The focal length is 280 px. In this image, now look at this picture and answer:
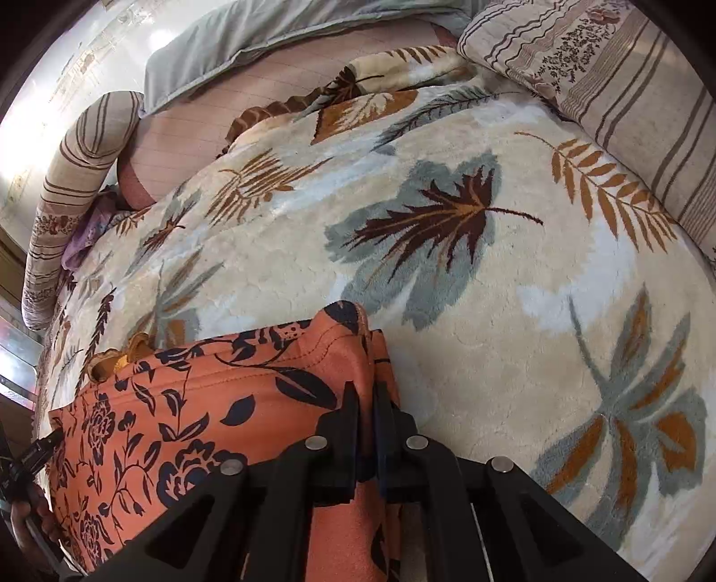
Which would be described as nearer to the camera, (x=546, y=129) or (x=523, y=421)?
(x=523, y=421)

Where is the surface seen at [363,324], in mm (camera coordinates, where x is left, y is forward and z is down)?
(0, 128, 5)

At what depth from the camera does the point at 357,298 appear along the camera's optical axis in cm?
16.6

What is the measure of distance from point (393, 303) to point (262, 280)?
0.11 metres

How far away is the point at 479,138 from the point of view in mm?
201

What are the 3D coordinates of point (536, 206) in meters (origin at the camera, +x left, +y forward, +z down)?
(-0.122, 0.155, -0.077)

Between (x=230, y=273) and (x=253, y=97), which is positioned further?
(x=253, y=97)

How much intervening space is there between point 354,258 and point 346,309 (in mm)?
58

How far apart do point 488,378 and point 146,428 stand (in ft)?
0.71

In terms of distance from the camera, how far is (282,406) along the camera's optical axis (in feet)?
0.40

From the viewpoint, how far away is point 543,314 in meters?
0.12

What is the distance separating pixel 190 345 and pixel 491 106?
38.6cm

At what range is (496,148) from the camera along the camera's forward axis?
18.9cm

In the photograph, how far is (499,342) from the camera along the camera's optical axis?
0.13 meters

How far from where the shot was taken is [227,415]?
0.13 meters

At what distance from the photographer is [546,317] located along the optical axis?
0.12 meters

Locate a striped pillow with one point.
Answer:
[627, 90]

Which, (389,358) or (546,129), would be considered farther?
(546,129)
